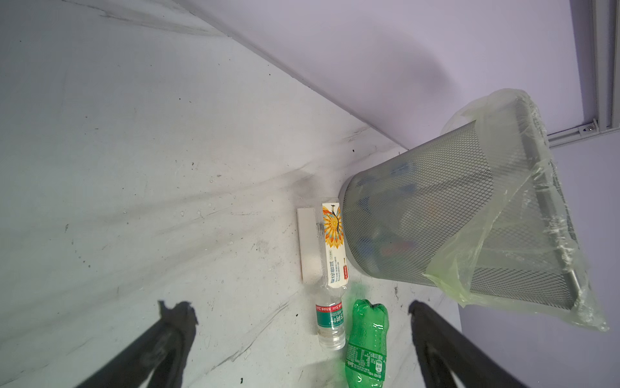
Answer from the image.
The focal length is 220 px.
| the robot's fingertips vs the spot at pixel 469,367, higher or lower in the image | higher |
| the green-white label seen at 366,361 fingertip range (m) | 0.321 |
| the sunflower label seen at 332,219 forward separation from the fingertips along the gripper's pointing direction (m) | 0.215 |
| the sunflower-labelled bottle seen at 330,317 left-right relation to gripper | right |
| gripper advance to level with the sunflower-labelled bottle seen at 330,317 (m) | 0.140 |
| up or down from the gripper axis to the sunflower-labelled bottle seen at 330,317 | down |
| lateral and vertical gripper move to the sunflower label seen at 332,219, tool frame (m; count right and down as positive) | 0.042, 0.098 |
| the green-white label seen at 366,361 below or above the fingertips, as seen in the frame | below |
